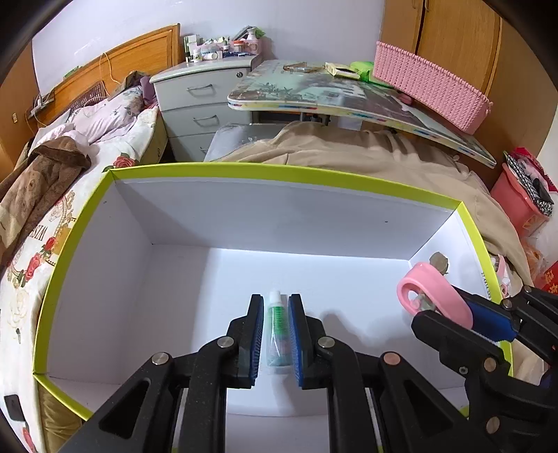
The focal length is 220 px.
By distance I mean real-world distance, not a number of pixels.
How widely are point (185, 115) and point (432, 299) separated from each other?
94.4cm

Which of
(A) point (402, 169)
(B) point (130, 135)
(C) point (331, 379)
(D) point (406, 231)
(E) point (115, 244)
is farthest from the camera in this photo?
(B) point (130, 135)

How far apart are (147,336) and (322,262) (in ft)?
0.550

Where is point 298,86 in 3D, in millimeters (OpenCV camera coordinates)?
(42, -301, 325)

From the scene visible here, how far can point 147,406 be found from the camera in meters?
0.041

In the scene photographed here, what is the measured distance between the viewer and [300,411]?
122 millimetres

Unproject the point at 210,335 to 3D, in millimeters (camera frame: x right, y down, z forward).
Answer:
(-51, 70, 149)

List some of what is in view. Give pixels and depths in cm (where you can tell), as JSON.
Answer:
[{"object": "small green tube", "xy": [278, 331]}, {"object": "box", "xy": [244, 171], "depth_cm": 11.7}]

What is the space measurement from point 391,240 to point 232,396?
18.2 centimetres

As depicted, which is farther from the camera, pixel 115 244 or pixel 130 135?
pixel 130 135

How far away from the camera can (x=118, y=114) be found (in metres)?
0.593

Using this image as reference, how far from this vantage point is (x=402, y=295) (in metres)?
0.099

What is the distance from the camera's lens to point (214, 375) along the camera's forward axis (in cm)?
6.0

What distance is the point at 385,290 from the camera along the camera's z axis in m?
0.179

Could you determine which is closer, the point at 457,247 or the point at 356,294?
the point at 457,247

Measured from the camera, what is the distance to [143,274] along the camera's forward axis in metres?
0.169

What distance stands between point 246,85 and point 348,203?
35.0cm

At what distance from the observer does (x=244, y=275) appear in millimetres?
179
